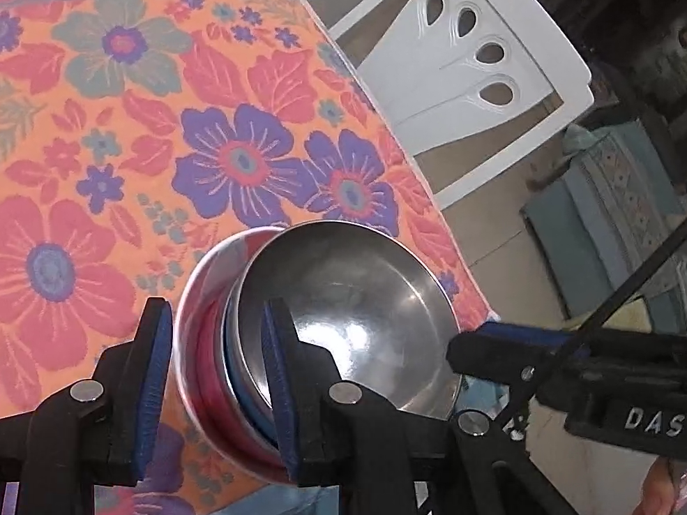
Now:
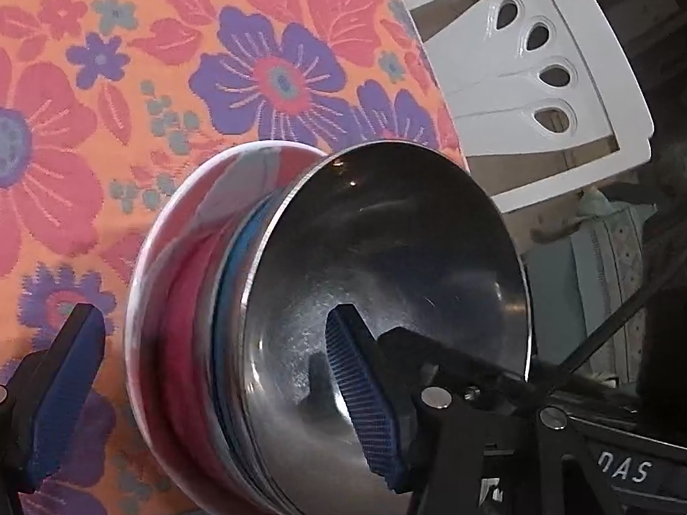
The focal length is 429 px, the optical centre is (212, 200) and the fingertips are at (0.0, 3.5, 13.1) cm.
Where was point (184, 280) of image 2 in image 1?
[201, 341]
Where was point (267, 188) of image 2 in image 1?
[242, 265]
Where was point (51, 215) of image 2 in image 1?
[102, 312]
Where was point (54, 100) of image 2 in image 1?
[78, 228]
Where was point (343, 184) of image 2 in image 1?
[289, 252]
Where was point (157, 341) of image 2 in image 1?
[194, 380]
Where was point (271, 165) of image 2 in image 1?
[241, 249]
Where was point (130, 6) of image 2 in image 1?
[111, 134]
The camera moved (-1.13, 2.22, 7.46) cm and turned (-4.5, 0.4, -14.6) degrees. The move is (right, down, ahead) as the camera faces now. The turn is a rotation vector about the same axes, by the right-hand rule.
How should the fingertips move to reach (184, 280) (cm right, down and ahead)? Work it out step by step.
In image 1: (201, 341)
Lens distortion: too large to triangulate
Estimated depth ≈ 11.4 cm
Right of the camera = (x − centre x) × depth / focal length = (184 − 212) × 11.4 / 429 = -0.7 cm
Down from the camera = (y − centre y) × depth / focal length = (280 − 200) × 11.4 / 429 = 2.1 cm
From the fingertips = (right, down, depth) − fingertips = (-0.7, 2.1, 11.4) − (0.0, 3.5, 13.1) = (-0.7, -1.4, -1.7) cm
Would closing now pinch that exact spot? maybe
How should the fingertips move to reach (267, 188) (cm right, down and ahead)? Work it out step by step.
In image 1: (242, 265)
Lens distortion: small
Without the rotation = (242, 265) rotated by (4.5, -0.4, 14.6) degrees = (226, 236)
Disparity in y = 236 − 188 = 48 px
Pixels from centre = 236 − 200 = 36 px
Depth = (focal length × move down − pixels from centre × move ahead) / disparity = (429 × 2.22 − 36 × 7.46) / 48 = (952.38 − 268.56) / 48 = 683.82 / 48 = 14.2 cm
Right of the camera = (x − centre x) × depth / focal length = (267 − 212) × 14.2 / 429 = 1.8 cm
Down from the camera = (y − centre y) × depth / focal length = (188 − 200) × 14.2 / 429 = -0.4 cm
From the fingertips = (right, down, depth) − fingertips = (1.8, -0.4, 14.2) − (0.0, 3.5, 13.1) = (1.8, -3.9, 1.1) cm
Would closing now pinch that exact spot? no
